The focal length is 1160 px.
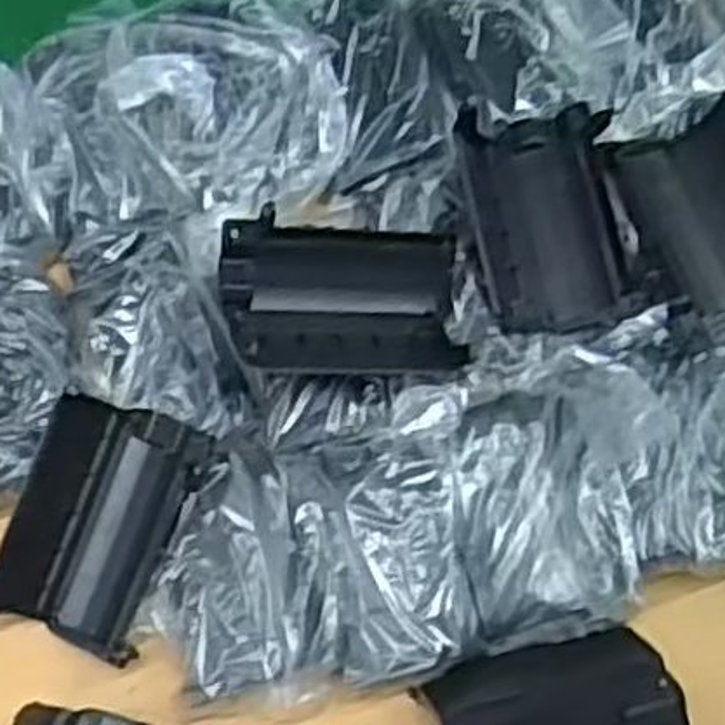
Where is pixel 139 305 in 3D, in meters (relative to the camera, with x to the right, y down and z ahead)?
(-0.067, -0.017, 0.351)

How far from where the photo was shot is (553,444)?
0.358 m

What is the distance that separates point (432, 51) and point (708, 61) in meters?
0.089

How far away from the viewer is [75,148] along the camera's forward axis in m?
0.367

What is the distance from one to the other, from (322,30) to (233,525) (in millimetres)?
174

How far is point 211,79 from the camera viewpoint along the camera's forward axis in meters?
0.389

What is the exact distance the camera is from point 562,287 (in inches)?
14.94

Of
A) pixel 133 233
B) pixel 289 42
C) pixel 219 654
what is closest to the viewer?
pixel 219 654

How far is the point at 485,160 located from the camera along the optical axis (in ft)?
1.294

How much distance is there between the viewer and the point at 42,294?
35.0 cm

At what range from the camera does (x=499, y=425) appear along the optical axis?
0.351m

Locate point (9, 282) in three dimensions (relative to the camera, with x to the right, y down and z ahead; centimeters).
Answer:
(-10.7, -2.5, 35.0)

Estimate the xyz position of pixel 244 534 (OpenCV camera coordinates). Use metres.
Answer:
(-0.033, 0.049, 0.328)

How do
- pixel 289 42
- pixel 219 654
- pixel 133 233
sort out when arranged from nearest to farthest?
pixel 219 654 < pixel 133 233 < pixel 289 42

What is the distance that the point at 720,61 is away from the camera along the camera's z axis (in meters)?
0.415

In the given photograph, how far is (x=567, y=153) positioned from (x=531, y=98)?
1.01 inches

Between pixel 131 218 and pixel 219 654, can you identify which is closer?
pixel 219 654

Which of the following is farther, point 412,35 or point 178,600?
point 412,35

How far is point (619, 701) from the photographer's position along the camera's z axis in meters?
0.332

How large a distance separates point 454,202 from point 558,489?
97 millimetres

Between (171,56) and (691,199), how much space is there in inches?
6.80

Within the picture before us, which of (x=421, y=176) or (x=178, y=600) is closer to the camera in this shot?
(x=178, y=600)

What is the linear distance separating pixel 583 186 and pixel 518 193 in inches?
0.77
